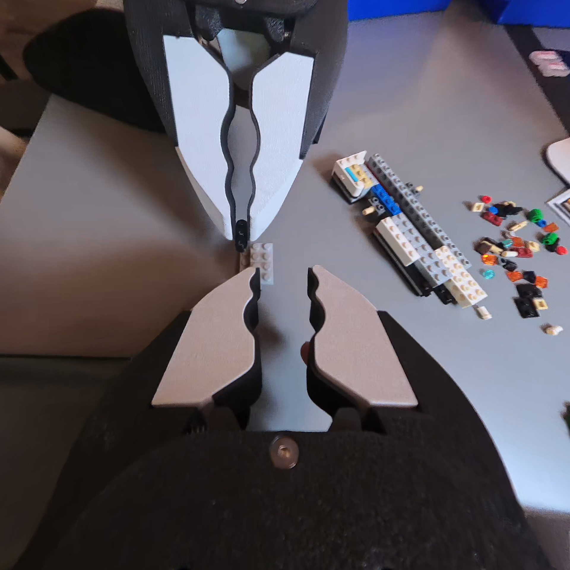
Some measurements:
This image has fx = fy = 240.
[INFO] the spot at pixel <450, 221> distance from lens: 219mm
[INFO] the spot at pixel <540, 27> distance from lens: 369mm
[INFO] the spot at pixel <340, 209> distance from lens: 213mm
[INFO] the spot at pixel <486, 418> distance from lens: 162mm
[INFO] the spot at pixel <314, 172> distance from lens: 225mm
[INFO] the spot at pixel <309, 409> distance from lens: 154mm
